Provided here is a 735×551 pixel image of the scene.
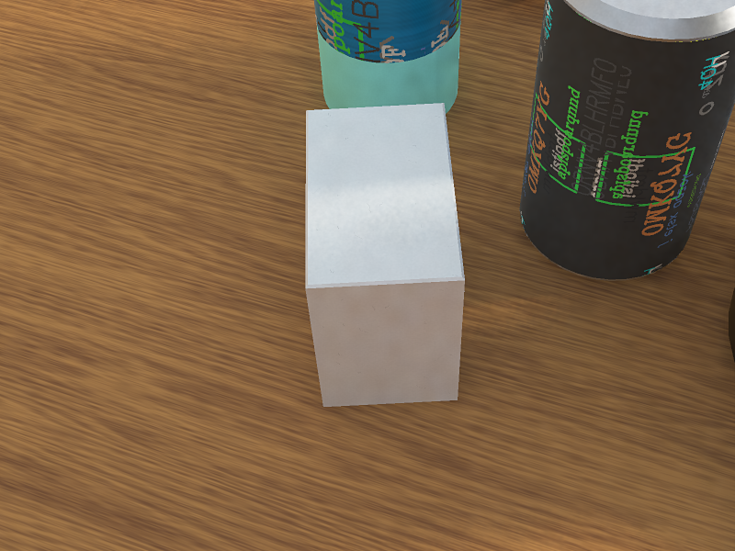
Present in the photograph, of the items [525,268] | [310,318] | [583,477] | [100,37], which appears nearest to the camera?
[310,318]

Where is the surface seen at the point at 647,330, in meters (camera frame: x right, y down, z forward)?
(0.102, 0.020, 0.366)

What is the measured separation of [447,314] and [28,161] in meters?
0.22

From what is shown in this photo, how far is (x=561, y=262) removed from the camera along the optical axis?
37.7 cm

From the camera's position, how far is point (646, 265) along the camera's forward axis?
370 mm

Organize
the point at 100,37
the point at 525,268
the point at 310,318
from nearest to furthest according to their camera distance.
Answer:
the point at 310,318, the point at 525,268, the point at 100,37

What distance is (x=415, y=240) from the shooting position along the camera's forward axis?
30.4cm

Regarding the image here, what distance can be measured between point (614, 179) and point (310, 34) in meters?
0.20

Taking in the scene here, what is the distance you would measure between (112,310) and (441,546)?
6.03 inches

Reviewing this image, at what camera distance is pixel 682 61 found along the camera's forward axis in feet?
0.95

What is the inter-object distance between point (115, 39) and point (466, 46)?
166 millimetres

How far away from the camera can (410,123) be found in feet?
1.09

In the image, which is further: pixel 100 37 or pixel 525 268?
pixel 100 37

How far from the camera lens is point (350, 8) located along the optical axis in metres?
0.38

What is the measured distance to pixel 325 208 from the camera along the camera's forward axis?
31.3cm

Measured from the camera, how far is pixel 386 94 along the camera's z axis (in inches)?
16.23

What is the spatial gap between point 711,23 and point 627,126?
4.1cm

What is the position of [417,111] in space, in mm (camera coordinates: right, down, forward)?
(17, -55, 337)

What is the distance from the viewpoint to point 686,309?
370 mm

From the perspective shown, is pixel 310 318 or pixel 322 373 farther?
pixel 322 373

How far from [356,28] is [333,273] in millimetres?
132

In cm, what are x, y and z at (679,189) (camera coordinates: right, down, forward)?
(10.5, -2.9, 33.9)
